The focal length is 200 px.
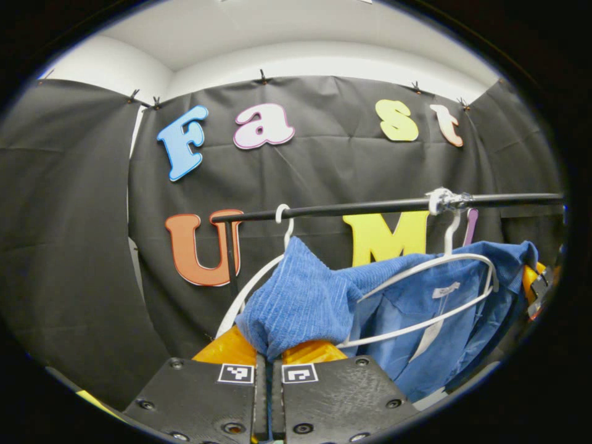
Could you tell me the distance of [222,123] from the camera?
62.3 centimetres

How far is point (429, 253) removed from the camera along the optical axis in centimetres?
60.8

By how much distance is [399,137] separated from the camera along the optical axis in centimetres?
61.3

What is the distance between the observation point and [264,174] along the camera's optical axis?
611 millimetres

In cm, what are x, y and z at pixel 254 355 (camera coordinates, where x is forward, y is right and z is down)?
(7.7, -1.9, 7.7)

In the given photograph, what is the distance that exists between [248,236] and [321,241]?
0.745 feet

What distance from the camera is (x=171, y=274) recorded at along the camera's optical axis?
0.583 metres

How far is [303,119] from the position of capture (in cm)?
62.3

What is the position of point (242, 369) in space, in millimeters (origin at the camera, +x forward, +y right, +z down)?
(58, -20, 69)

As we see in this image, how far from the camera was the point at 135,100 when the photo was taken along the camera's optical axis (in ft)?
1.775

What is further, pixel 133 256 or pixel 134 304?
pixel 133 256

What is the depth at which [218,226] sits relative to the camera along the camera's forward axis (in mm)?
587

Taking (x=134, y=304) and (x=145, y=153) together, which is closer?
(x=134, y=304)

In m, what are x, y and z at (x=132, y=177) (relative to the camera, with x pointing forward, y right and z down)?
(0.591, -0.663, -0.220)

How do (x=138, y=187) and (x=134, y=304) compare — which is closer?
(x=134, y=304)

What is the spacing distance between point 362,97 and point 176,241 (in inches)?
37.81

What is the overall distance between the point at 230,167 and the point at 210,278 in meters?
0.426

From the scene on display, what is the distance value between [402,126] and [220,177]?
728 mm

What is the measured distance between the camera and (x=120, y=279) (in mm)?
445

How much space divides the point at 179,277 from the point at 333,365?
0.690m

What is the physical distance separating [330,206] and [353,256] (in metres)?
0.406
